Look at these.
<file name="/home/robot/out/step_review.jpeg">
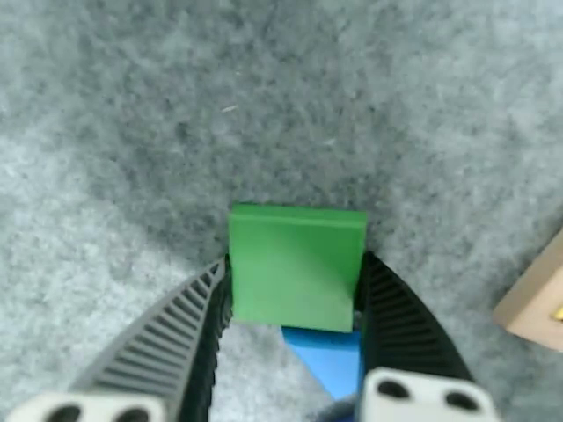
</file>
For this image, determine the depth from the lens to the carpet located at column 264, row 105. 10.6cm
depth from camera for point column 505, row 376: 14.7cm
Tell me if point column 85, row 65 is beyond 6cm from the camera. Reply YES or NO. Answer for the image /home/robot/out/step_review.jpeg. YES
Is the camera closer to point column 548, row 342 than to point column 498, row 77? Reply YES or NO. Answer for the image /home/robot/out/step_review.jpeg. NO
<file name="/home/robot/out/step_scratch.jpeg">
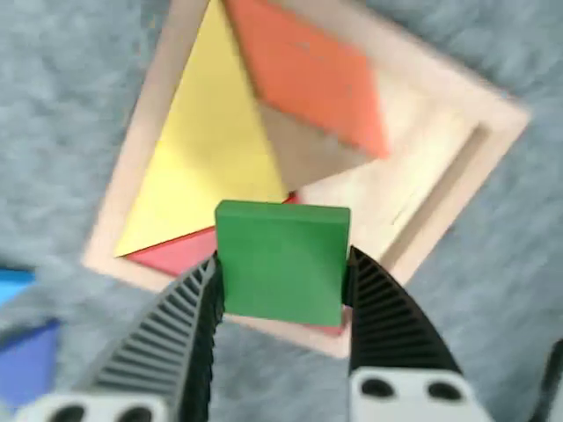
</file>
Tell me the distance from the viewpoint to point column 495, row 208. 14.3cm
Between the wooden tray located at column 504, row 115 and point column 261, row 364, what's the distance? 14.6cm
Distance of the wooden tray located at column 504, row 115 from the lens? 12.2cm
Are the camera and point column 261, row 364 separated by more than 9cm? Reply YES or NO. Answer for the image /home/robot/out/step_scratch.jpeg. YES
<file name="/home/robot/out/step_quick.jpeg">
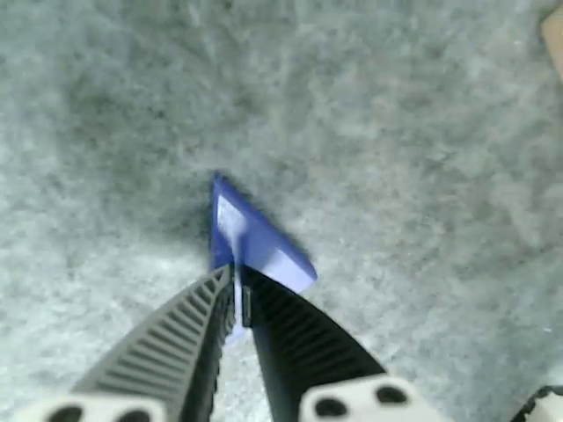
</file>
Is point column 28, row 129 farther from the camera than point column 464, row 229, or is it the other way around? point column 464, row 229
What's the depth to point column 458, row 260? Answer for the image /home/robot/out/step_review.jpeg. 12.6cm
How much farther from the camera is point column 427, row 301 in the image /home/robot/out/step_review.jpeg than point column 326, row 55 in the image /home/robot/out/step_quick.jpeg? 3.7cm
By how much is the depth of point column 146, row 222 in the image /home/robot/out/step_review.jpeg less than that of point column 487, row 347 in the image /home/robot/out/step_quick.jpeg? 7.7cm
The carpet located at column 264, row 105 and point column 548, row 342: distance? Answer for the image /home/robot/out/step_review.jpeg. 11.9cm
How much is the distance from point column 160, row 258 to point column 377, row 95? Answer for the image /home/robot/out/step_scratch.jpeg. 10.2cm
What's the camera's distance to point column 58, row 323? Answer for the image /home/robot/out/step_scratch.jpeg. 19.3cm
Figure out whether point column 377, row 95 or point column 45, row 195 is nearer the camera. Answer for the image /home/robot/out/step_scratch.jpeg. point column 377, row 95
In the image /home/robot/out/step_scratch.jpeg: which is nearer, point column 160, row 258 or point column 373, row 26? point column 373, row 26
